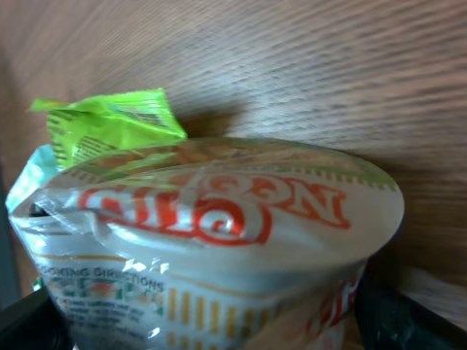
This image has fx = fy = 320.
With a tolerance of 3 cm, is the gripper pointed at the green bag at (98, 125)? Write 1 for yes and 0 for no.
0

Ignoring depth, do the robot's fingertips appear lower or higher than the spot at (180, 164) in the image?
Lower.

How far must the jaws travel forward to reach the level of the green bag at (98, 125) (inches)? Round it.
Roughly 4 in.

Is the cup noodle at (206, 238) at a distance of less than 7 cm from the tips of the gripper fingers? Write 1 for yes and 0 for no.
1

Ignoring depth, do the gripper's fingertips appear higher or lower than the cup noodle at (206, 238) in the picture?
Lower.

